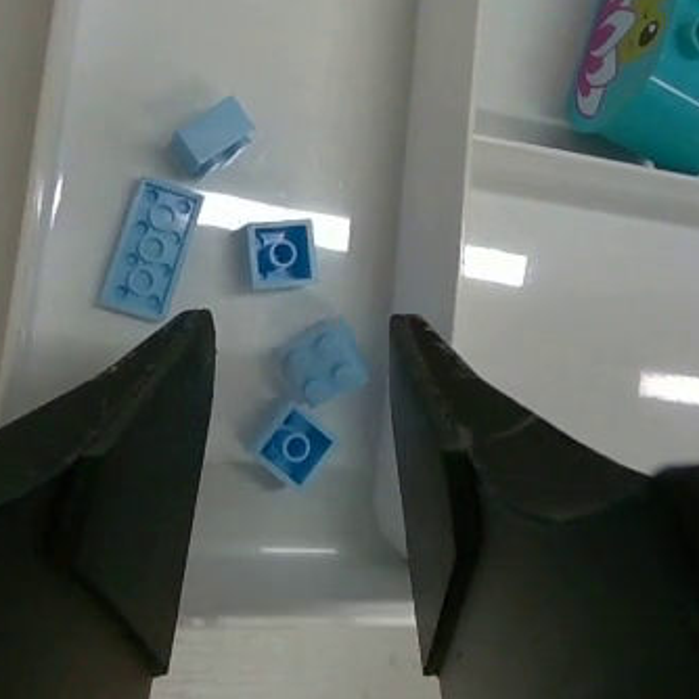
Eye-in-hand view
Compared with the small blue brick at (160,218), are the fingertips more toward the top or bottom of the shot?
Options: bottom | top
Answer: bottom
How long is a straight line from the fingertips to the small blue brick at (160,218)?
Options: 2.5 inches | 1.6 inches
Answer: 2.5 inches
